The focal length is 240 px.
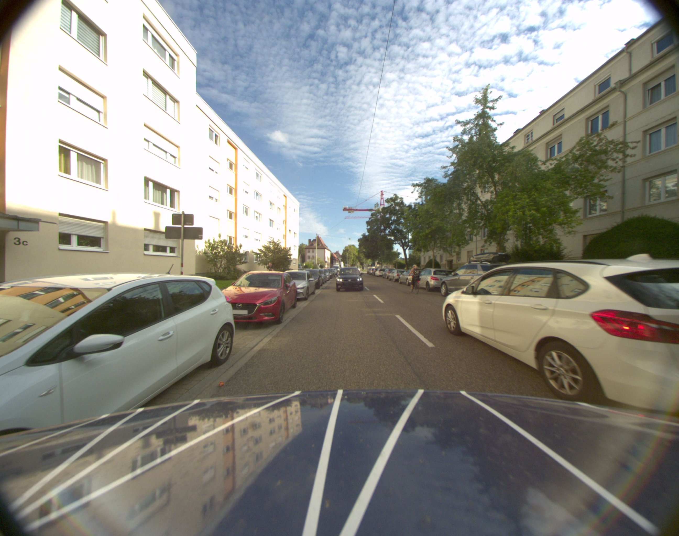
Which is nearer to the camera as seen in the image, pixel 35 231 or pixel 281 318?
pixel 281 318

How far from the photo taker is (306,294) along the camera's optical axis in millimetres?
11395

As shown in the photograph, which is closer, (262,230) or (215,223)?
(215,223)

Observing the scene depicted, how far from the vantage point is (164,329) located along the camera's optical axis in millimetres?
2687

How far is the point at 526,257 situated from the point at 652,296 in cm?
1944

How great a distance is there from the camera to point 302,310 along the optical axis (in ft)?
31.8

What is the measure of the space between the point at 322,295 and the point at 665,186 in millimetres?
21591

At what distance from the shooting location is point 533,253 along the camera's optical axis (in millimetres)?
17400

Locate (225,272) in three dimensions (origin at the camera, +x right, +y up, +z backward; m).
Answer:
(-10.23, -0.19, -21.24)

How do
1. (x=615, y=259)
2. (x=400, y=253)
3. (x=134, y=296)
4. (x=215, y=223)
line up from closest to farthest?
(x=134, y=296)
(x=615, y=259)
(x=215, y=223)
(x=400, y=253)

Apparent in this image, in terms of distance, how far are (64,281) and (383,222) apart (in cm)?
3507

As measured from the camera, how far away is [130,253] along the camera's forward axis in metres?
11.7

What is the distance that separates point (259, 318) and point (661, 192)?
2337 cm

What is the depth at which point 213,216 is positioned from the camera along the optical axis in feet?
73.3

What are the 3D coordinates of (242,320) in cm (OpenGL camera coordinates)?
(-239, -120, -578)

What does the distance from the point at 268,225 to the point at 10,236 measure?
94.0ft

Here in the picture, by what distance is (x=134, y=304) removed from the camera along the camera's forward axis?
8.13 ft

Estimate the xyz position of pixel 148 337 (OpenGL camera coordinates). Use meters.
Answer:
(-2.10, -0.73, -2.60)

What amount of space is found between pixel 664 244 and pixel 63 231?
24.3 metres

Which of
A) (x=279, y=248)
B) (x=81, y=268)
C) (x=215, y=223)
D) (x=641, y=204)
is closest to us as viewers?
(x=81, y=268)

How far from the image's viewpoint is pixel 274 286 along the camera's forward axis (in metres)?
9.23

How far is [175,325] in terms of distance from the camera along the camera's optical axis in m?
2.98

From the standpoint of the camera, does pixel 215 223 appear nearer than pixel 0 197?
No
